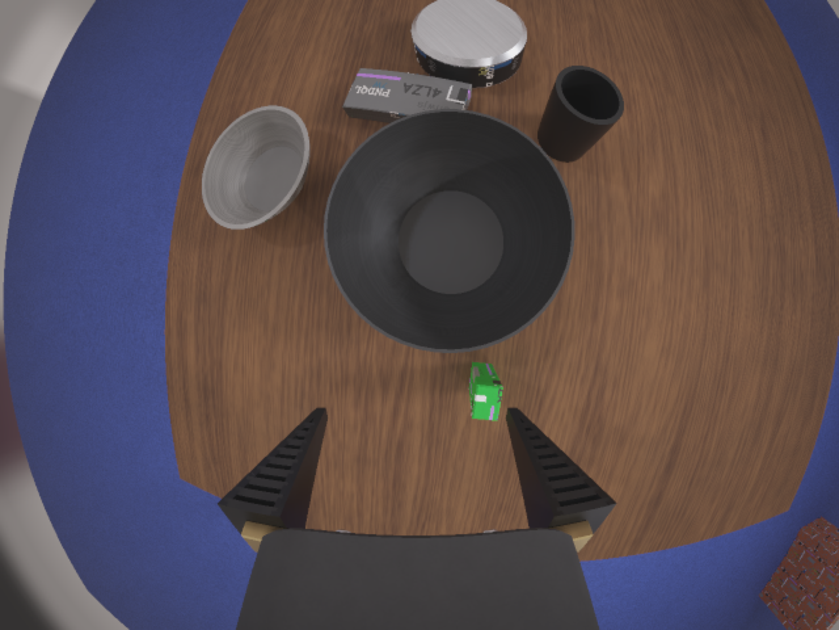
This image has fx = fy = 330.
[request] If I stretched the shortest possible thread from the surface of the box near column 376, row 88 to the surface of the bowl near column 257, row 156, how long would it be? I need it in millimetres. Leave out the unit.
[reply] 34
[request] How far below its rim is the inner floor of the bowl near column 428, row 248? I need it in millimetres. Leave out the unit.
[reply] 57
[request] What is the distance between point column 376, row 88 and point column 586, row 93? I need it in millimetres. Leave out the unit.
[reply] 144
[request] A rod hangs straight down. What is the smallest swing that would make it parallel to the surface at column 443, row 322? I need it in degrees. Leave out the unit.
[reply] 31
